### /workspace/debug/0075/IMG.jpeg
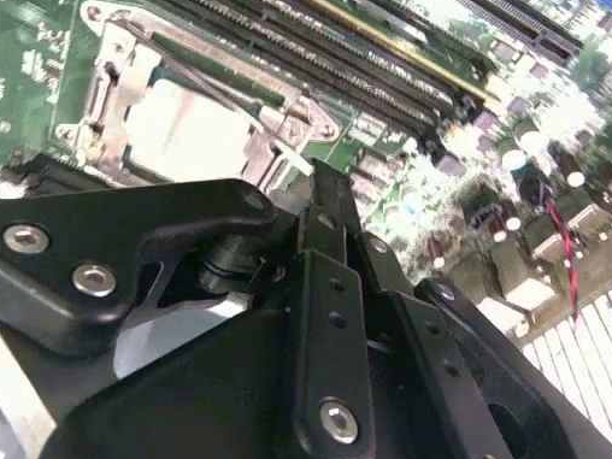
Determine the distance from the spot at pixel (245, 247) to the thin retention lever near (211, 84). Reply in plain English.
A straight line from the spot at pixel (245, 247) to the thin retention lever near (211, 84) would be 3.6 inches long.
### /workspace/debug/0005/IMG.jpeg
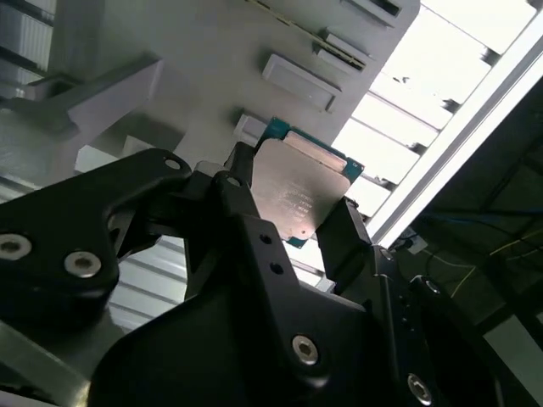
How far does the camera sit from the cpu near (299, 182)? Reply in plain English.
Seen from the camera, the cpu near (299, 182) lies at a depth of 5.6 inches.
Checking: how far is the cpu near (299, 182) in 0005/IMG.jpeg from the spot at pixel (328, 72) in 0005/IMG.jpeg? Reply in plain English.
Between the cpu near (299, 182) in 0005/IMG.jpeg and the spot at pixel (328, 72) in 0005/IMG.jpeg, the distance is 5.3 inches.
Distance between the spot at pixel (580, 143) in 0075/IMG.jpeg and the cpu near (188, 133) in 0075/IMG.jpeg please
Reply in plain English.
The spot at pixel (580, 143) in 0075/IMG.jpeg and the cpu near (188, 133) in 0075/IMG.jpeg sit about 6.0 inches from each other.
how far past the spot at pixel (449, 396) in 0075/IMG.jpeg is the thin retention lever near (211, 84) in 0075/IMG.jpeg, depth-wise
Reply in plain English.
With the spot at pixel (449, 396) in 0075/IMG.jpeg set to zero depth, the thin retention lever near (211, 84) in 0075/IMG.jpeg sits at 3.8 inches.
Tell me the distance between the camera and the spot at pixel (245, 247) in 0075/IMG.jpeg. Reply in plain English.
The spot at pixel (245, 247) in 0075/IMG.jpeg is at a depth of 4.3 inches.
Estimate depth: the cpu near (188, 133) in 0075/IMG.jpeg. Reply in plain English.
The range from the camera to the cpu near (188, 133) in 0075/IMG.jpeg is 7.3 inches.
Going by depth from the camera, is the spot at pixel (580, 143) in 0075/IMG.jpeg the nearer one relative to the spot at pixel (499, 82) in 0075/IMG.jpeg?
No
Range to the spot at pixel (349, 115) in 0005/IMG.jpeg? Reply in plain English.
The camera is separated from the spot at pixel (349, 115) in 0005/IMG.jpeg by 10.1 inches.
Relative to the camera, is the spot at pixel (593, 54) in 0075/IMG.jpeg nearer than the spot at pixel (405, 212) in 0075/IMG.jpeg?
Yes
